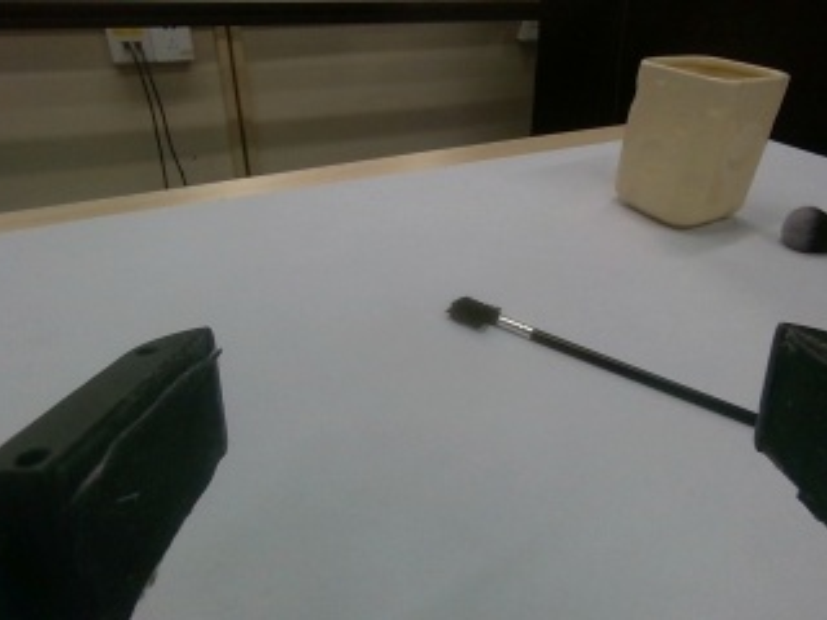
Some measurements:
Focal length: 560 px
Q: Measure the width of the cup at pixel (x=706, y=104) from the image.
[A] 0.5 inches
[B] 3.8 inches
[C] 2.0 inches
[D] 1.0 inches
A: [B] 3.8 inches
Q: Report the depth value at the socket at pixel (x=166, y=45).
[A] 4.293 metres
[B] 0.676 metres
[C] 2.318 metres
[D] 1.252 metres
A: [D] 1.252 metres
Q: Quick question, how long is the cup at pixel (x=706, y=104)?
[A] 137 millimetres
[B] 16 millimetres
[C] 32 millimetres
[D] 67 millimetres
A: [A] 137 millimetres
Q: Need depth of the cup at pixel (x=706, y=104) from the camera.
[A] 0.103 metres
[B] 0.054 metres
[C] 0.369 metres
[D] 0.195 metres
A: [C] 0.369 metres
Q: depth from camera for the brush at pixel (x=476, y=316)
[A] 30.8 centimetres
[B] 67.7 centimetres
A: [A] 30.8 centimetres
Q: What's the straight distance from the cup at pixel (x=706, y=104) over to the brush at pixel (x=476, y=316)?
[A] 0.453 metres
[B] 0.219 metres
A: [B] 0.219 metres
